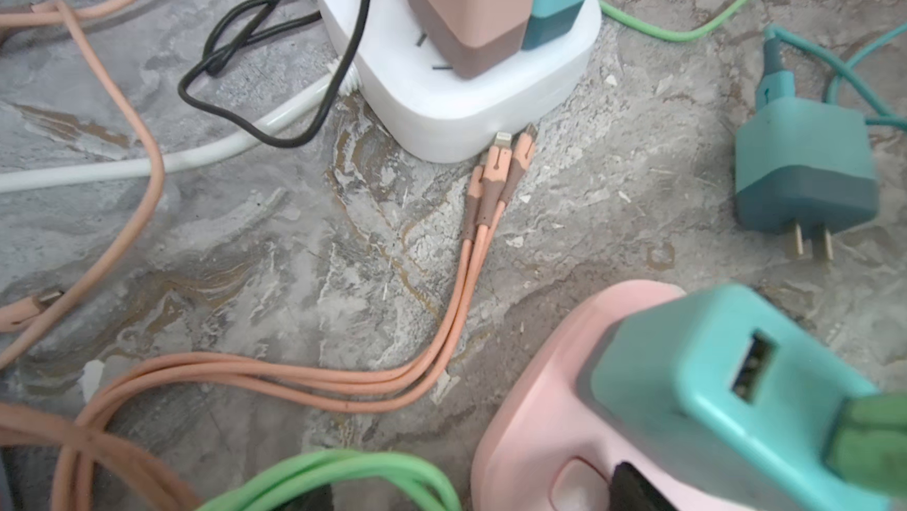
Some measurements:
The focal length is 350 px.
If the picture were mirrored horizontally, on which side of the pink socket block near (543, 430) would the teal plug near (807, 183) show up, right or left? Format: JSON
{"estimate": "left"}
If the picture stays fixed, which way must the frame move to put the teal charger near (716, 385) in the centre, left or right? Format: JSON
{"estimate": "right"}
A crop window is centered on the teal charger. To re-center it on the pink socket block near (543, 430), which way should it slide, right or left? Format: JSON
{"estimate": "left"}
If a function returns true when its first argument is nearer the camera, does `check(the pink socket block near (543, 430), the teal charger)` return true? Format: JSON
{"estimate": "no"}
